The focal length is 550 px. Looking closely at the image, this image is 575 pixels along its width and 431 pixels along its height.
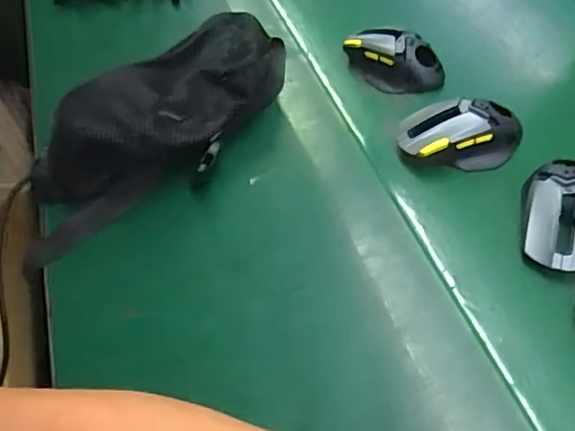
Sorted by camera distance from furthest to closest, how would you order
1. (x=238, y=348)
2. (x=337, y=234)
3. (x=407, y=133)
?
1. (x=407, y=133)
2. (x=337, y=234)
3. (x=238, y=348)

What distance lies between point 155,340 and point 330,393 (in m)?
0.14

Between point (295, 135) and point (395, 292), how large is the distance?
196mm

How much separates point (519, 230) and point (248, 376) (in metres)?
0.24

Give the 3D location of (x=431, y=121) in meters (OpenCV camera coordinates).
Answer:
(0.133, -0.087, 0.501)

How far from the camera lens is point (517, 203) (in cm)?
45.6

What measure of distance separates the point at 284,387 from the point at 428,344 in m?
0.11

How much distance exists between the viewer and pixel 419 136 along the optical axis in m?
0.50

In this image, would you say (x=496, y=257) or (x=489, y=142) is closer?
(x=496, y=257)

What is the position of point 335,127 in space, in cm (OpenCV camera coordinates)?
(4.8, -8.6, 54.2)

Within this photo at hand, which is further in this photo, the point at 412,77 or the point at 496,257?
the point at 412,77

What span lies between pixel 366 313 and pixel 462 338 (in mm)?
73

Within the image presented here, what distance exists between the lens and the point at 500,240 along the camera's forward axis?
448 mm

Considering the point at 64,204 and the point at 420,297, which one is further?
the point at 64,204

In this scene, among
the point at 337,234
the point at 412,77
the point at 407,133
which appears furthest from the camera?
the point at 412,77

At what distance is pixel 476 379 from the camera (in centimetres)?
37.8

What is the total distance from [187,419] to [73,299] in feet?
0.62

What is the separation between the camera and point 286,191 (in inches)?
19.79

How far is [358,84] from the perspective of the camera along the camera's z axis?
592 millimetres

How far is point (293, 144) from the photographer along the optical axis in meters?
0.54

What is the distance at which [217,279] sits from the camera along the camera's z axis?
0.46 metres

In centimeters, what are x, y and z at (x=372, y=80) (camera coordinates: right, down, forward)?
(9.1, -14.3, 58.3)

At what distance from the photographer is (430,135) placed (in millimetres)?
496
